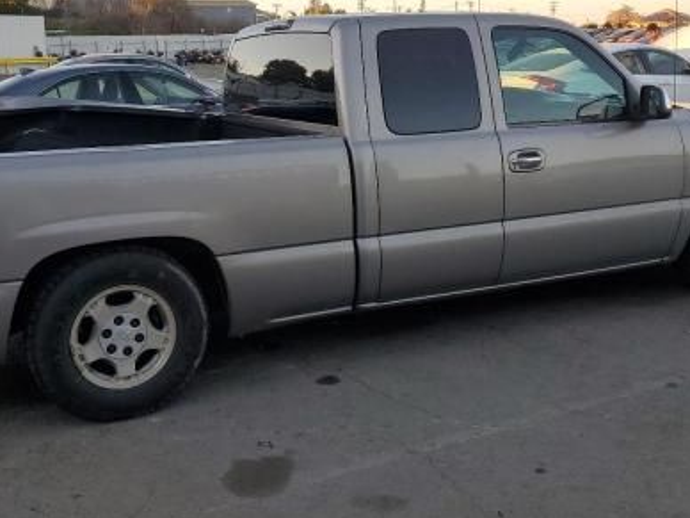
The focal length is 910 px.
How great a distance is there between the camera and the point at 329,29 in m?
4.80

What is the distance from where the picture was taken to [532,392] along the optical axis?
4.38 m

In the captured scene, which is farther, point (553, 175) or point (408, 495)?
point (553, 175)

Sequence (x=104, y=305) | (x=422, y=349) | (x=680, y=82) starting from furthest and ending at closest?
(x=680, y=82) > (x=422, y=349) > (x=104, y=305)

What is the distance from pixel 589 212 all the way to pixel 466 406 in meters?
1.58

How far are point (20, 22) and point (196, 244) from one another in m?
64.5

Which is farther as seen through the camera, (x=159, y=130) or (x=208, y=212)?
(x=159, y=130)

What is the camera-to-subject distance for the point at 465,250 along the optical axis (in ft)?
15.8

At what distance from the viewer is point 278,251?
436 cm

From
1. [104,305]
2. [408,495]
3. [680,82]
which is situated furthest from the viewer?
[680,82]

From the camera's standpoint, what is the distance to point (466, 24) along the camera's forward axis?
496 cm

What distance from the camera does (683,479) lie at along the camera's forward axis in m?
3.53

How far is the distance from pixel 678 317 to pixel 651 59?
1075 centimetres

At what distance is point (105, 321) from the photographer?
407 centimetres

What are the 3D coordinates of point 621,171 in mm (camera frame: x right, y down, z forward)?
(1593, -504, 5260)

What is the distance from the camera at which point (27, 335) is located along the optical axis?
395 centimetres

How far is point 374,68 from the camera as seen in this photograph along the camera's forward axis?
467cm

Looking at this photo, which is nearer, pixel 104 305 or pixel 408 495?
pixel 408 495

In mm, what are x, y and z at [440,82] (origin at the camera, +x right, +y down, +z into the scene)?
(505, -935, 4804)

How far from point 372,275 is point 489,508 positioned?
155cm

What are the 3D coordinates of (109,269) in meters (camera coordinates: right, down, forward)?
(-1.04, 0.05, 3.98)

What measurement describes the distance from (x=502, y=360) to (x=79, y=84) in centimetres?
827

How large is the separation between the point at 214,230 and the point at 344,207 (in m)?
0.67
